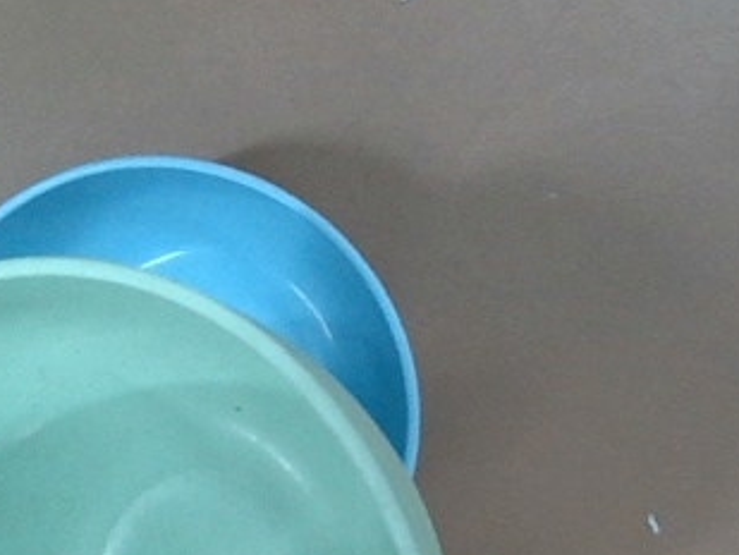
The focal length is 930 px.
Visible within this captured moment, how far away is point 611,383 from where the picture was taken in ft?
0.953

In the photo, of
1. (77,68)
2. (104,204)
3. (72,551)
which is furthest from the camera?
(77,68)

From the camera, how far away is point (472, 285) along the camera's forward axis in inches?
11.59

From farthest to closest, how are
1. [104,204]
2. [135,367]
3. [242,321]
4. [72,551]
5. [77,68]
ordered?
1. [77,68]
2. [104,204]
3. [72,551]
4. [135,367]
5. [242,321]

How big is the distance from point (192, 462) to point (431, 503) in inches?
4.82

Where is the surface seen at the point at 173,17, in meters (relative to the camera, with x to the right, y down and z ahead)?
(-0.060, -0.081, 0.300)

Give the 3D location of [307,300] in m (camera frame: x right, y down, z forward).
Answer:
(-0.018, 0.007, 0.282)

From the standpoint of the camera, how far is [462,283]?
29.5 cm

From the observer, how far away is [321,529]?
0.634ft

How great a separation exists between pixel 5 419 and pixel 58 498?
22 millimetres

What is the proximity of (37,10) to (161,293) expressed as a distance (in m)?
0.193

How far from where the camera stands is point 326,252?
0.261m

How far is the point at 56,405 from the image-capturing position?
0.188 m

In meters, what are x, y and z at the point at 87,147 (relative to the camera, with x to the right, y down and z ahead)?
(-0.088, -0.041, 0.309)

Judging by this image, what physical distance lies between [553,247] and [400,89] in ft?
0.226

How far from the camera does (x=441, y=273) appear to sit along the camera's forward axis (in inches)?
11.64

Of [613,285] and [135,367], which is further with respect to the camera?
[613,285]

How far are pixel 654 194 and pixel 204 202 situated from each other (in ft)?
0.444

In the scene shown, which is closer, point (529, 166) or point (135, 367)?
point (135, 367)

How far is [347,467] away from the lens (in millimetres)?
183

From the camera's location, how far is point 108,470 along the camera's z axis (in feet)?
0.650

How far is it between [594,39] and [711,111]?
43mm

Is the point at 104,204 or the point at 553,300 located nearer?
the point at 104,204
